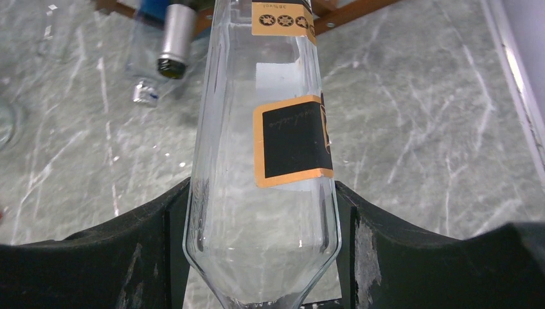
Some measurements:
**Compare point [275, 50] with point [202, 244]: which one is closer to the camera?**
point [202, 244]

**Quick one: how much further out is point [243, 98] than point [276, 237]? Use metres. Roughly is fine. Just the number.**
0.03

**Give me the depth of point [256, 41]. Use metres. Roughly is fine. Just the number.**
0.16

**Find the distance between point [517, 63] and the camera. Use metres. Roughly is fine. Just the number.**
0.39

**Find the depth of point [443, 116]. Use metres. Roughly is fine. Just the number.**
0.39

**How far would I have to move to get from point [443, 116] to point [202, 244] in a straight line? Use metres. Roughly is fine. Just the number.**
0.39

